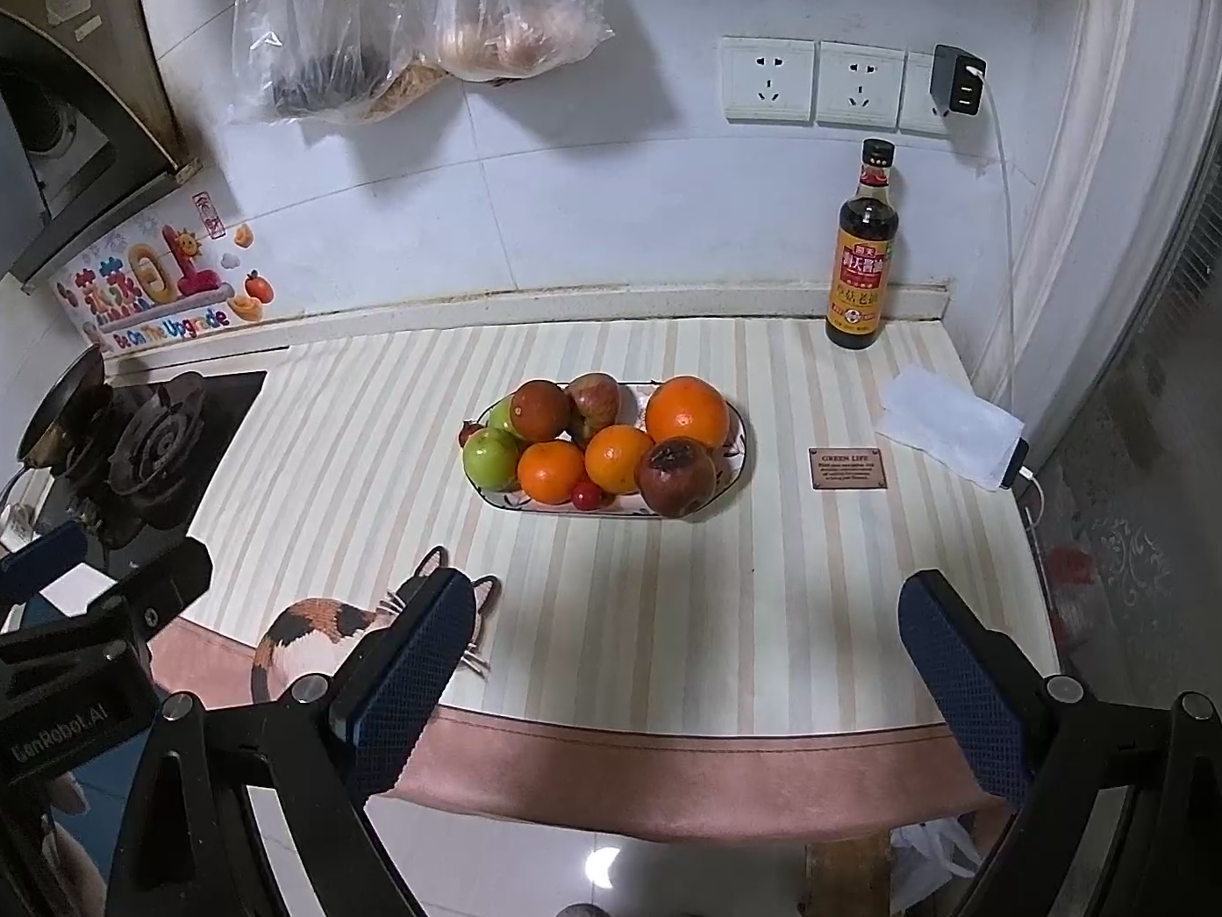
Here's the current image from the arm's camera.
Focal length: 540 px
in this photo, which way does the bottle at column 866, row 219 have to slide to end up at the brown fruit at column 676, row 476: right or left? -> Left.
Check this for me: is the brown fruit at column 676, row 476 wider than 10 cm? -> No.
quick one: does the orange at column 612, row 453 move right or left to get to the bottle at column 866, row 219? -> Right.
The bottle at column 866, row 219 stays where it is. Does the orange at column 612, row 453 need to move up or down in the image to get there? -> Up.
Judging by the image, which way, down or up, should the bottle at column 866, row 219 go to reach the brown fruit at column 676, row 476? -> Down.
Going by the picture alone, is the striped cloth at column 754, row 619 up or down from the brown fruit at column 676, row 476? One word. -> Down.
